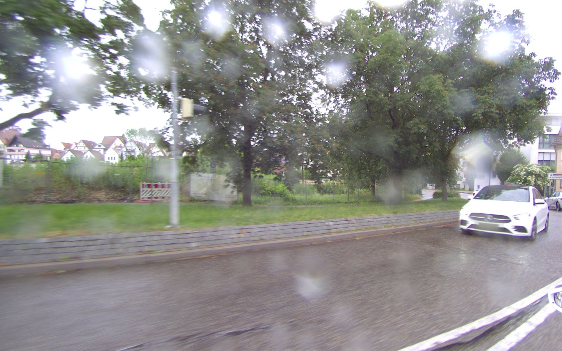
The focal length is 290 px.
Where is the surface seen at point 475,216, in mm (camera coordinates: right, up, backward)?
(5925, -1165, -8878)

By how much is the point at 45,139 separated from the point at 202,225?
407cm

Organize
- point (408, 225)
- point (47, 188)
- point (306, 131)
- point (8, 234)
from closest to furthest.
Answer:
point (8, 234) < point (408, 225) < point (306, 131) < point (47, 188)

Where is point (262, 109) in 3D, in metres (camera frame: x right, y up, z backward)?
(-0.65, 2.03, -8.93)

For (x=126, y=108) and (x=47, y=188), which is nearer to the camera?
(x=126, y=108)

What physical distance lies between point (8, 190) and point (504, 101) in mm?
22417

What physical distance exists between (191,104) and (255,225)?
3014 mm

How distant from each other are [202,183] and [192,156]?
7.85 metres

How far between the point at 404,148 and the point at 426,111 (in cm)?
184

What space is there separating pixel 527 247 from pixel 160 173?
19322 mm

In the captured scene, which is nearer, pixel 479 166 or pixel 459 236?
pixel 459 236

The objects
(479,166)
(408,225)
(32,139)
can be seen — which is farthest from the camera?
(479,166)

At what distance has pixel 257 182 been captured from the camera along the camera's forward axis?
25.3 metres

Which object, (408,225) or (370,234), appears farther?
(408,225)

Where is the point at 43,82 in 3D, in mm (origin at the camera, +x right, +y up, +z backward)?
(-5372, 2038, -6459)

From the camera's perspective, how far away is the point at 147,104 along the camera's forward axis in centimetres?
1390

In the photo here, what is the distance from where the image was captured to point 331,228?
7.65 metres

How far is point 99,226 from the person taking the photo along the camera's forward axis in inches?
231

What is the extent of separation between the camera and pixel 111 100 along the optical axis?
809 cm

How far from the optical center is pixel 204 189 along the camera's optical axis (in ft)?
63.1

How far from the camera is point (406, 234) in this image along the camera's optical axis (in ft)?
27.5

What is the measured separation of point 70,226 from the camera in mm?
5648

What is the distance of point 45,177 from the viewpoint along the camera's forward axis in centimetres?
1500
